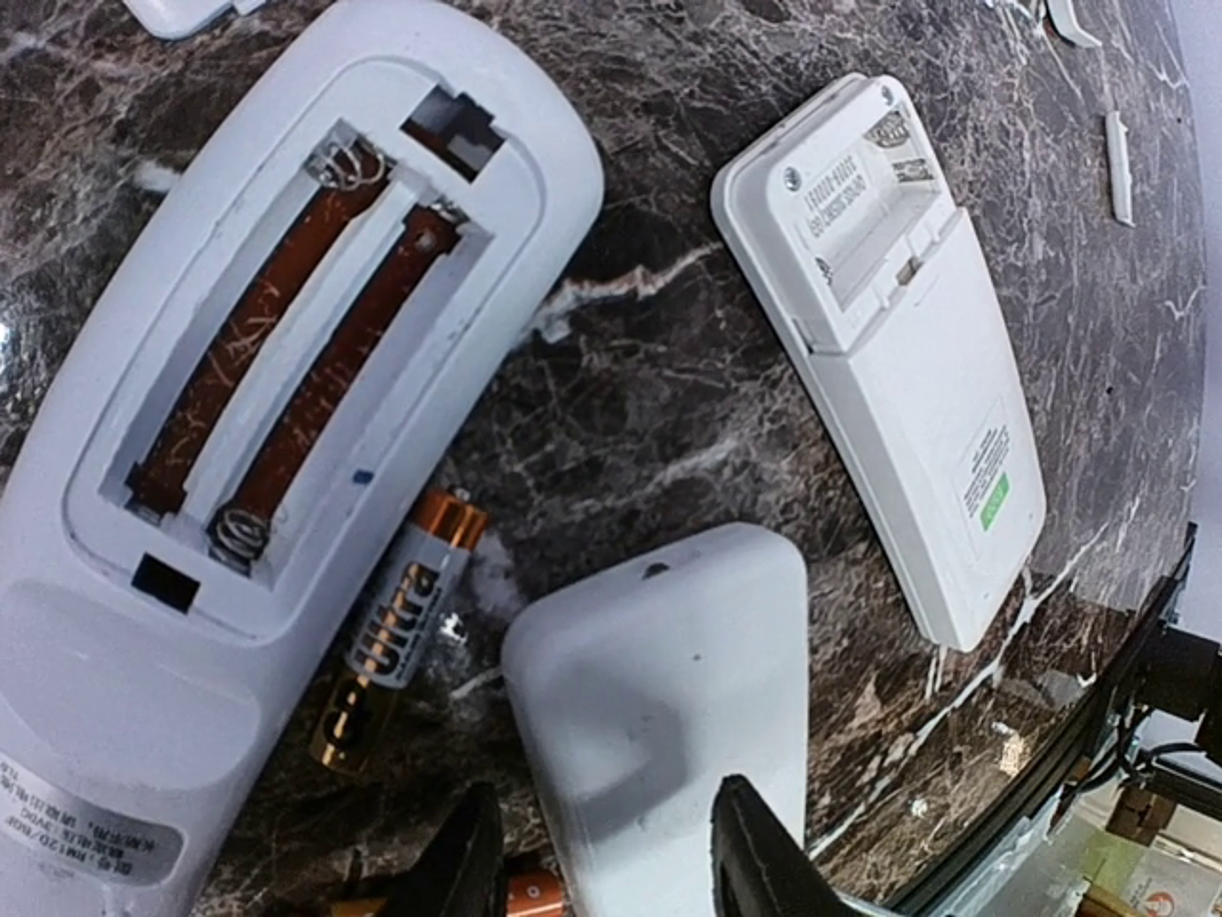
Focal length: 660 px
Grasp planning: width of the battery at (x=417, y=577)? Approximately 1.0 centimetres.
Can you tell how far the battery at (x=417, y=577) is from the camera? Somewhere near 8.1 centimetres.
